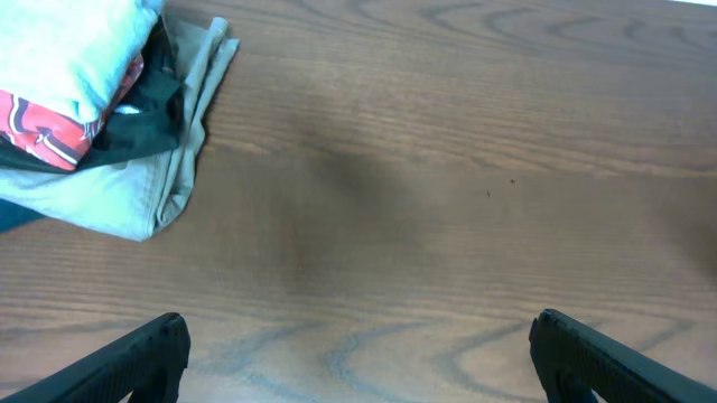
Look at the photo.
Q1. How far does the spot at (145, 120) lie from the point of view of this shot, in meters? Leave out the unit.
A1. 0.307

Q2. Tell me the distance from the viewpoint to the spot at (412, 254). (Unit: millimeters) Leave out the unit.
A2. 388

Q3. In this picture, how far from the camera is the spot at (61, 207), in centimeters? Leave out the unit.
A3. 30.4

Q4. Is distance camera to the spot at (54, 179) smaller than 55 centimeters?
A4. Yes.

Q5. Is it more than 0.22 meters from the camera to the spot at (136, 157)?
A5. Yes.

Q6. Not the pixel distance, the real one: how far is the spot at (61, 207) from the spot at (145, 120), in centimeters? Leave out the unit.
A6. 10.2

